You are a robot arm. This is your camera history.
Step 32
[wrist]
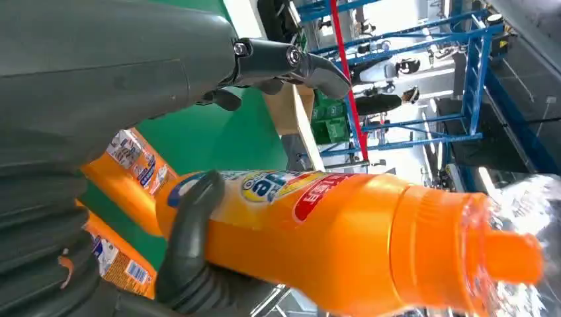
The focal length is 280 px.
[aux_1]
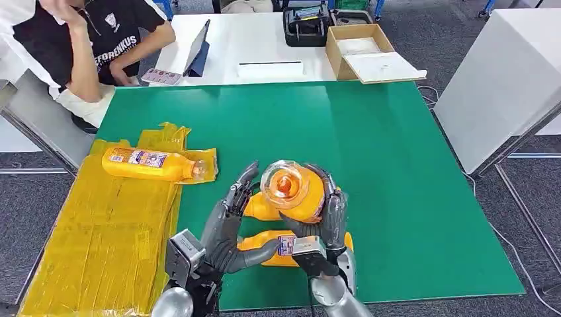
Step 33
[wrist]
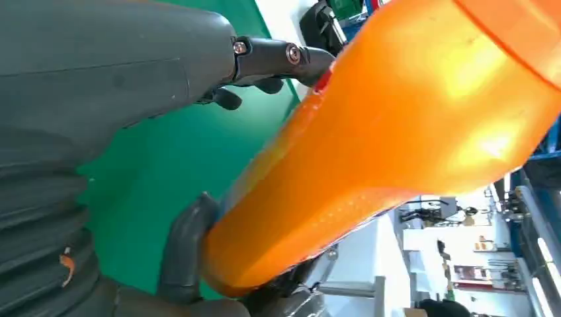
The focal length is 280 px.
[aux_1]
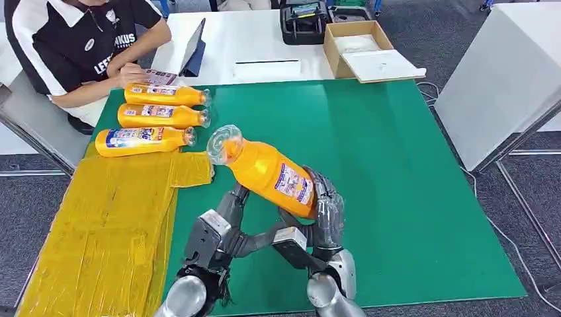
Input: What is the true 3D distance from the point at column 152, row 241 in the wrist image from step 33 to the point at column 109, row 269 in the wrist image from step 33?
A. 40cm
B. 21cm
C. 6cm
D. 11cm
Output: C. 6cm
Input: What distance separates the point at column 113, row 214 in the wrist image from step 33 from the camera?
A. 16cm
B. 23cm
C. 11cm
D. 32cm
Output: D. 32cm
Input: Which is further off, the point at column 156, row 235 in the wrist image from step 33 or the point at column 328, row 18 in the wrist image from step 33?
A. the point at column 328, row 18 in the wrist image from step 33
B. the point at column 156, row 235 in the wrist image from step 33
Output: A. the point at column 328, row 18 in the wrist image from step 33
